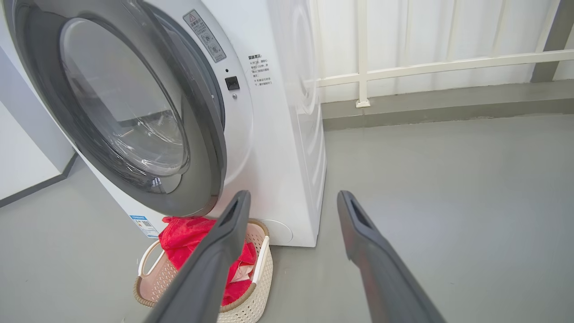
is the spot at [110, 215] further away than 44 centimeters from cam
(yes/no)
yes
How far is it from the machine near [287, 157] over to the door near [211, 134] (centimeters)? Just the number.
17.7
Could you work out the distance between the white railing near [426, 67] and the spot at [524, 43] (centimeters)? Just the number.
45.4
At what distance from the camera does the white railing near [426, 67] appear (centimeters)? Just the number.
113.6
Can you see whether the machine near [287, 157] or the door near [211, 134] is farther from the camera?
machine
